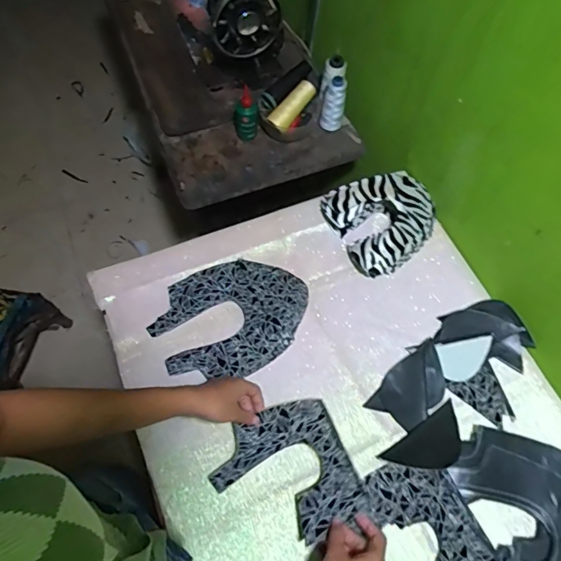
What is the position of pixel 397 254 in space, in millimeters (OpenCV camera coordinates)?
(196, -44, 765)

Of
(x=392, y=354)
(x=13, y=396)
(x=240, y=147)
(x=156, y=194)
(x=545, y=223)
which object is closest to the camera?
(x=13, y=396)

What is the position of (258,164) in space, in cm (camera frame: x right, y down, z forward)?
(-4.3, -22.9, 88.6)

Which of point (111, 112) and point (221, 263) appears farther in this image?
point (111, 112)

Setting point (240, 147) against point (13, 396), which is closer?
point (13, 396)

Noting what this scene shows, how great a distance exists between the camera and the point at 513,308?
0.741 meters

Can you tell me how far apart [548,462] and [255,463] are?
1.302ft

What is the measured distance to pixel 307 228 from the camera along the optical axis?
82.3 cm

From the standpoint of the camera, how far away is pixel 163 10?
1.067 meters

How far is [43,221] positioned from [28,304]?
0.619 m

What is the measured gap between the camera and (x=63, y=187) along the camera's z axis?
179.8 cm

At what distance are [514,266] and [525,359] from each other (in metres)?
0.146

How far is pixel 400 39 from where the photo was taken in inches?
32.17

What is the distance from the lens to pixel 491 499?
63.1 cm

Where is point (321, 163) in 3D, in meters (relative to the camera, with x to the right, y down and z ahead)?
(0.082, -0.239, 0.917)

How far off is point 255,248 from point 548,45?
0.500m

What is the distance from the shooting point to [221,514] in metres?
0.623

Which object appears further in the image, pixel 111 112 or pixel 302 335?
pixel 111 112

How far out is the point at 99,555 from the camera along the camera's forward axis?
0.275 meters

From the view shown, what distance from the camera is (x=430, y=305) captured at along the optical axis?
2.519ft

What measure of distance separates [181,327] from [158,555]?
0.382 m

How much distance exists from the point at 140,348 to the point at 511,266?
60.4cm

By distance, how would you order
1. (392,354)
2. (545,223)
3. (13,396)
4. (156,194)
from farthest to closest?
(156,194) → (392,354) → (545,223) → (13,396)
